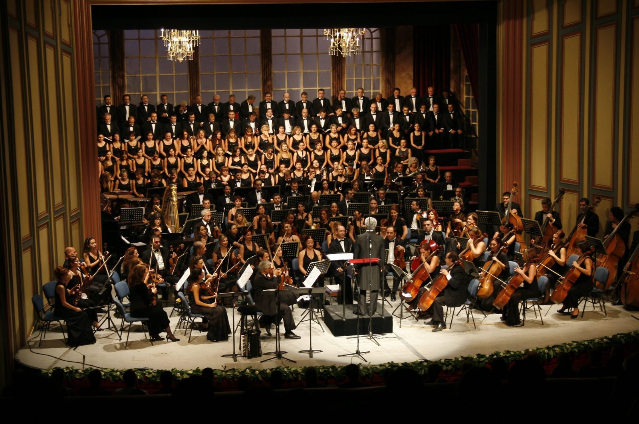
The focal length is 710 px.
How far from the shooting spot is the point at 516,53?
13.0 m

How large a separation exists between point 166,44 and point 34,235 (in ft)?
26.3

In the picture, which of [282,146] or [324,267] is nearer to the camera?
[324,267]

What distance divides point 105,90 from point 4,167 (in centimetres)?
1021

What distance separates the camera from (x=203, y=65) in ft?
59.1

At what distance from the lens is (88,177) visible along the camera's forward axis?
11695 mm

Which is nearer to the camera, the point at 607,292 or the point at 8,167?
the point at 8,167

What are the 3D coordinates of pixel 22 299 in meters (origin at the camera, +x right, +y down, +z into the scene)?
(-3.49, 1.03, 8.38)

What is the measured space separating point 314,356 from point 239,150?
7.71 metres

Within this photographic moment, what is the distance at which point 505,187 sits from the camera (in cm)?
1334

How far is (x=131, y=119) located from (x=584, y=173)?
9.13 m

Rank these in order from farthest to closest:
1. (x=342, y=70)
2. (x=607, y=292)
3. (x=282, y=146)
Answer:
(x=342, y=70) → (x=282, y=146) → (x=607, y=292)

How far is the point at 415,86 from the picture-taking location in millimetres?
17719

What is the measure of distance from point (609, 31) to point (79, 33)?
827cm

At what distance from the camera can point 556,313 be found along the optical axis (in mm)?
9414

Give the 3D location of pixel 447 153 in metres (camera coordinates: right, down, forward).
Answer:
(2.83, -1.28, 15.73)

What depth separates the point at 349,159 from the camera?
602 inches

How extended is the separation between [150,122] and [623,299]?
10168 millimetres

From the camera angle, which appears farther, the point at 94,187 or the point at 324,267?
the point at 94,187

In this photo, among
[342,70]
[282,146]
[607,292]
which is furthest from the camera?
[342,70]

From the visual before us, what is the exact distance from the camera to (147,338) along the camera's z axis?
345 inches

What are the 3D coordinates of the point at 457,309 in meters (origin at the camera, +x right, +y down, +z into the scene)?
(1.92, 1.36, 9.94)

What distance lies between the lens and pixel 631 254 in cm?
958
